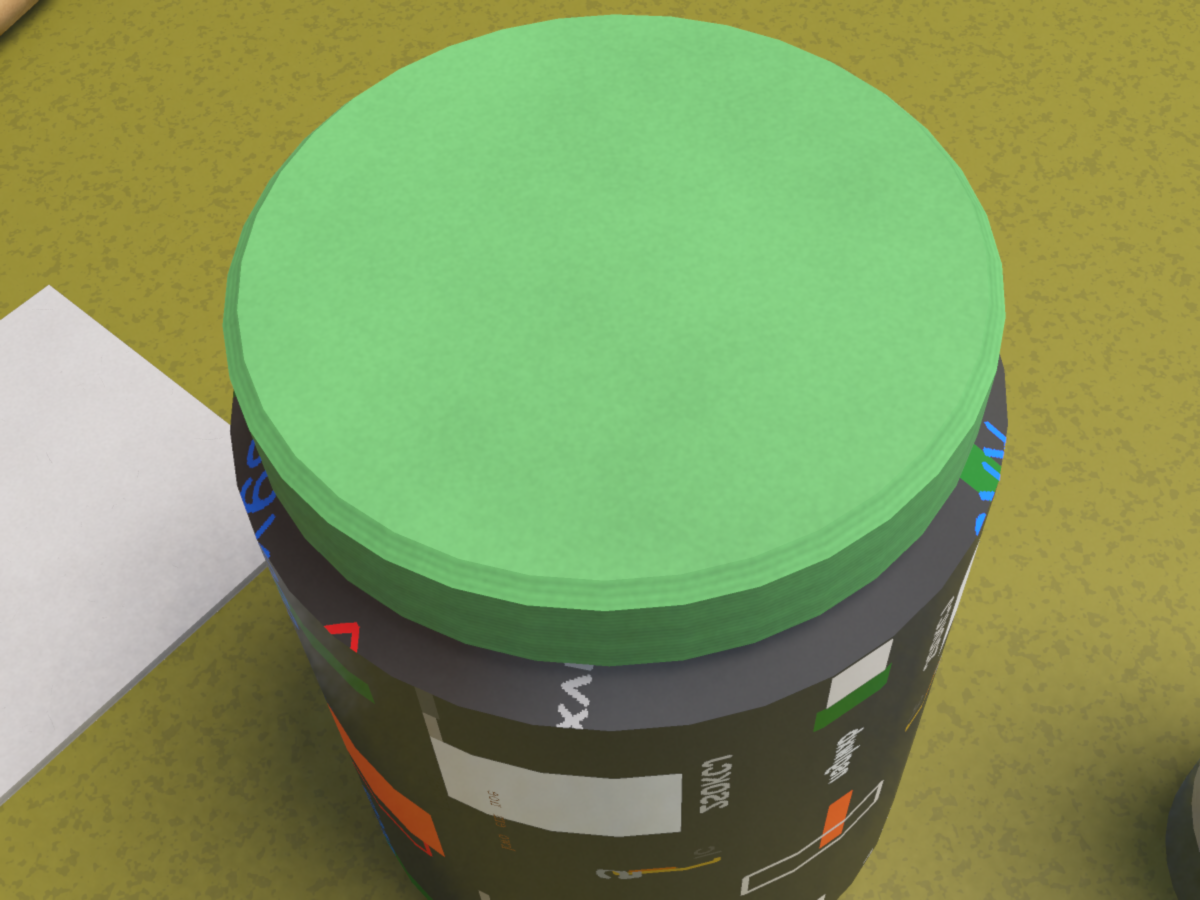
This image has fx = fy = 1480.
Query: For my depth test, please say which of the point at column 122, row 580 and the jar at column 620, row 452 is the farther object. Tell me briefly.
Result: The more distant is the point at column 122, row 580.
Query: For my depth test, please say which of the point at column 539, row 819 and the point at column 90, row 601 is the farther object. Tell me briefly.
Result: The more distant is the point at column 90, row 601.
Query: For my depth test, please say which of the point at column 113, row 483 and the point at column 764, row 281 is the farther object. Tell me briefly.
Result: The more distant is the point at column 113, row 483.
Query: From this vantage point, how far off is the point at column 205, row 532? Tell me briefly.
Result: Roughly 10.9 inches from the viewpoint.
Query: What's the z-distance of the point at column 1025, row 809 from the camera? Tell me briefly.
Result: I'd estimate 9.5 inches.
